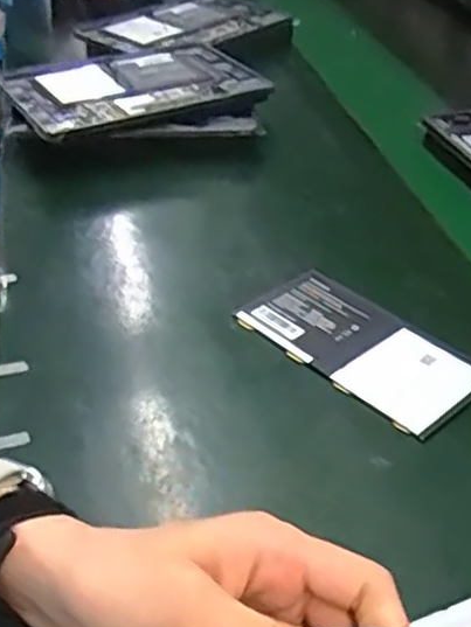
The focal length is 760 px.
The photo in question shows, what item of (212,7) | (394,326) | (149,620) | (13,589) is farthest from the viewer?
(212,7)

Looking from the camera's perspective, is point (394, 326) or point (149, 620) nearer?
point (149, 620)

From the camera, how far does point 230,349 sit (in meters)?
0.561

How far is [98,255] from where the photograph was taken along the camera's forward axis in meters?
0.659

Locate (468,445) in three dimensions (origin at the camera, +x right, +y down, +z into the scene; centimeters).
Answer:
(14.5, 8.3, 48.2)

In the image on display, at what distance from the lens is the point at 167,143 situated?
0.772 meters

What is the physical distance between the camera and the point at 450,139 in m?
0.814

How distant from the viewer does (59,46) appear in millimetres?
1015

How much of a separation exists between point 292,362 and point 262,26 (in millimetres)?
668

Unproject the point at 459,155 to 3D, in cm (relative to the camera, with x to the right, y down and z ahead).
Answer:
(22.7, -15.9, 79.9)

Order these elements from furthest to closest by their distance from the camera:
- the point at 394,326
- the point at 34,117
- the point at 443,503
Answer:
the point at 34,117 → the point at 394,326 → the point at 443,503

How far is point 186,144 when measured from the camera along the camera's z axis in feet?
2.557

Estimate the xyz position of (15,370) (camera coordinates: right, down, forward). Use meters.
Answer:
(-0.153, 0.040, 0.519)

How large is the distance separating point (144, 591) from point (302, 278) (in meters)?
0.389

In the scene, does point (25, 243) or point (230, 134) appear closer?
point (25, 243)

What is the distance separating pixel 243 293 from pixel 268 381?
0.093 meters

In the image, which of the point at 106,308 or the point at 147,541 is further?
the point at 106,308

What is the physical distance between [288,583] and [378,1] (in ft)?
4.935

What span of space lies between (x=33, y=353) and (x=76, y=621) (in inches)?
12.10

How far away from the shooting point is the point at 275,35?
3.505 feet

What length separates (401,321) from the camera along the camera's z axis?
1.875ft

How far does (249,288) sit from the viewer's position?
0.616 metres

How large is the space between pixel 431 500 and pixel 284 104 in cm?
60.1
